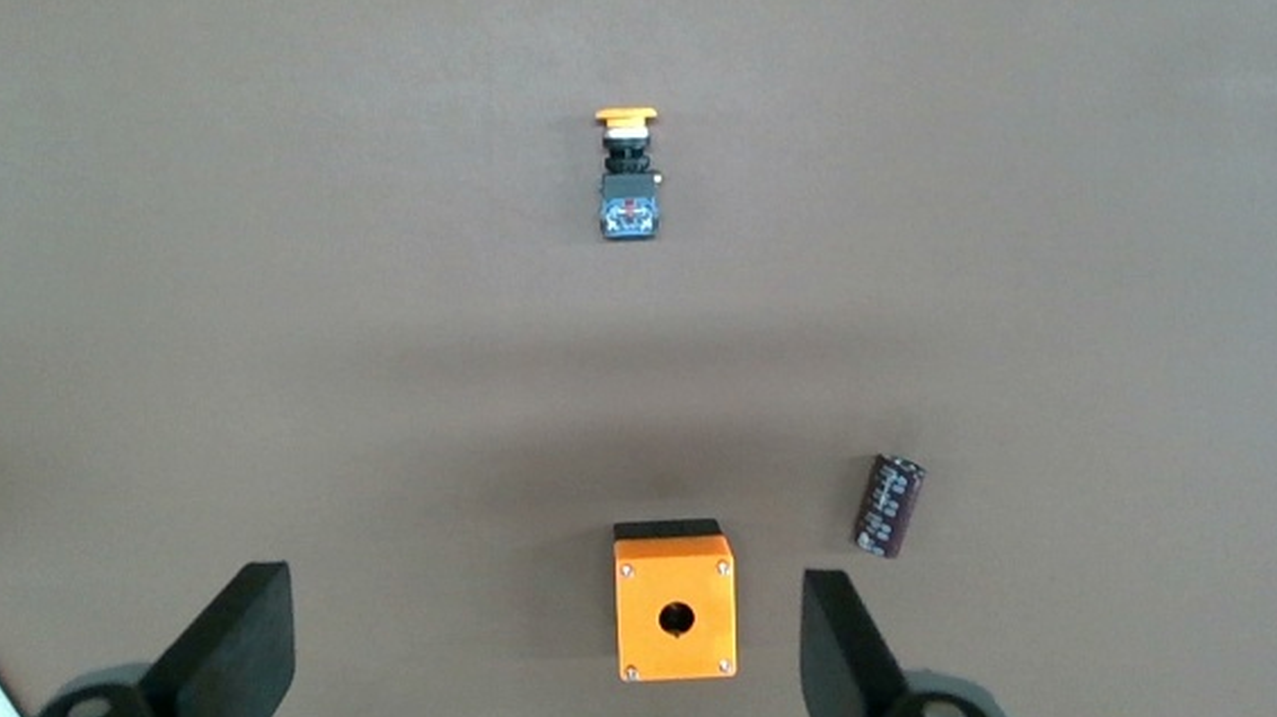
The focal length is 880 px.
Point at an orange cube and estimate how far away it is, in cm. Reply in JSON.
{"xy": [673, 603], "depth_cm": 52.9}
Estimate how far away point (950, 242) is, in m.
0.575
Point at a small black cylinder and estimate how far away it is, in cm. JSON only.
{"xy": [892, 503], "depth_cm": 56.4}
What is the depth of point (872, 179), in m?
0.570
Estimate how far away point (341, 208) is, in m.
0.563
